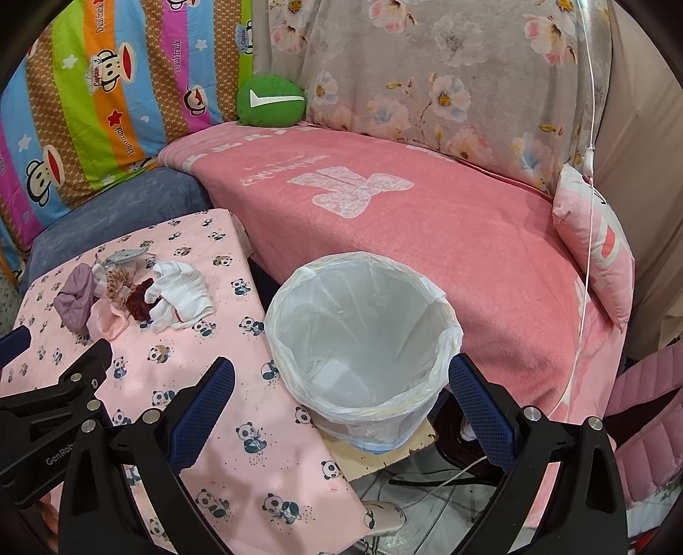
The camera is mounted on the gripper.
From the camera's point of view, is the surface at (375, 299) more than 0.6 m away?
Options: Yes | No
No
